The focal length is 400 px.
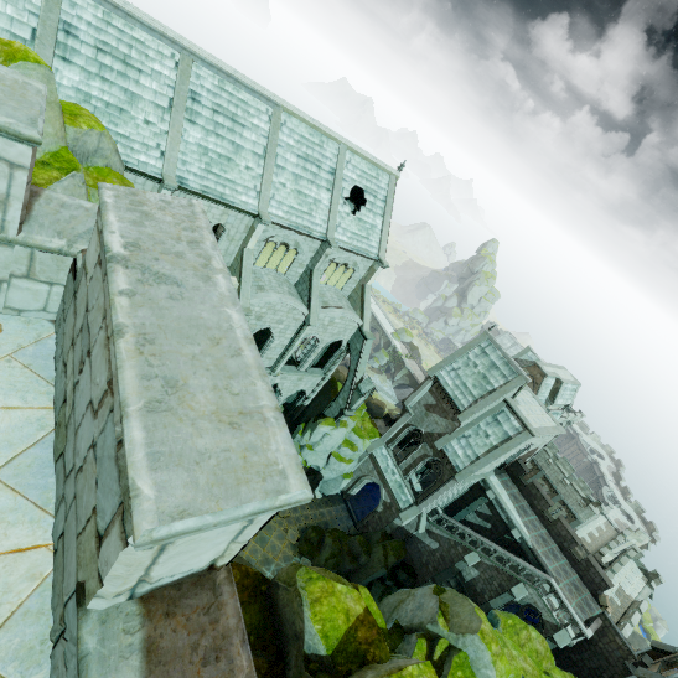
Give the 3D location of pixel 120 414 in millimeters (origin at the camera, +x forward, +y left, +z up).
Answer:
(1634, 878, -306)

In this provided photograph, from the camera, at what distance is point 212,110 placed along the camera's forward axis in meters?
24.0

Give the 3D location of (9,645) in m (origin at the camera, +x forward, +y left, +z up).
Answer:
(2.16, 1.75, -1.63)

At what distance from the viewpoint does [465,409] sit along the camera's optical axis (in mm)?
31699

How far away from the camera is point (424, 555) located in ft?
112

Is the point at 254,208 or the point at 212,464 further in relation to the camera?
the point at 254,208

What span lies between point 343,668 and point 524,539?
77.3 feet

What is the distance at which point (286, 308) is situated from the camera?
29.4 m

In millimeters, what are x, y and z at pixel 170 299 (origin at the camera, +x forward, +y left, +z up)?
(2178, 907, 215)

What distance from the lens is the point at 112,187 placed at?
2.71 m

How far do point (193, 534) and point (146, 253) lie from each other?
5.35 feet

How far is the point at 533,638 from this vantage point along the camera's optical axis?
24.1m

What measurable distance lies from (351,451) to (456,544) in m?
11.4

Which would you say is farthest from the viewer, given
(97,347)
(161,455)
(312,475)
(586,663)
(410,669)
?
(312,475)

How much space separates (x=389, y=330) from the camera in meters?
75.1

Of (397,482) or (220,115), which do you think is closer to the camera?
(220,115)

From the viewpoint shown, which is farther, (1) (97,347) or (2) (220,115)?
(2) (220,115)

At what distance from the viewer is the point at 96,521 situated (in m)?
1.84

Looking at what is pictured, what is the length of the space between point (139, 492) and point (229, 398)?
55 centimetres

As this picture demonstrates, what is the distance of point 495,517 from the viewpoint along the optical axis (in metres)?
32.3

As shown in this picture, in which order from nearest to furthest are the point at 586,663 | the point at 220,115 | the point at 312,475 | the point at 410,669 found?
1. the point at 410,669
2. the point at 220,115
3. the point at 586,663
4. the point at 312,475

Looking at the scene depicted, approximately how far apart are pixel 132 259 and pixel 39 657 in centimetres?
221

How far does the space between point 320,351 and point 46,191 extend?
31547 millimetres
